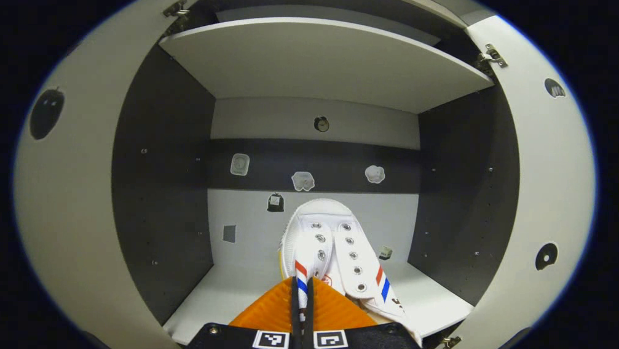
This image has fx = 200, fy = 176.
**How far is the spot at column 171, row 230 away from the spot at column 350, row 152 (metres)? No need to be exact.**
0.37 metres.

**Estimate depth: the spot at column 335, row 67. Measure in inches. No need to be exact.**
11 inches.

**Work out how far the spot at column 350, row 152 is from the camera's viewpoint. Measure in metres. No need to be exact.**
0.41 metres.

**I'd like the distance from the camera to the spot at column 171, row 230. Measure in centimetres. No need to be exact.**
23 centimetres.

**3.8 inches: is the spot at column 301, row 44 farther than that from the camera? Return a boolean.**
True

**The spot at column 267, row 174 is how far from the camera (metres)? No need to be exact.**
0.39 metres.

